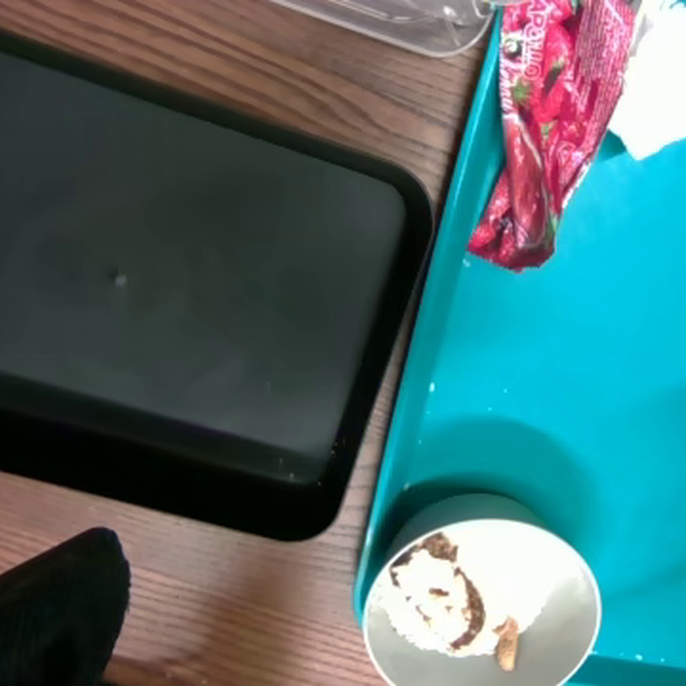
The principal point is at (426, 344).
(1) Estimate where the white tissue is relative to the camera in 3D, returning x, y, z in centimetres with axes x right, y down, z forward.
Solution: 10.5, -11.9, 25.1
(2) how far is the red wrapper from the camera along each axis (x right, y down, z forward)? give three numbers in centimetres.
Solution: 5.8, -12.5, 25.4
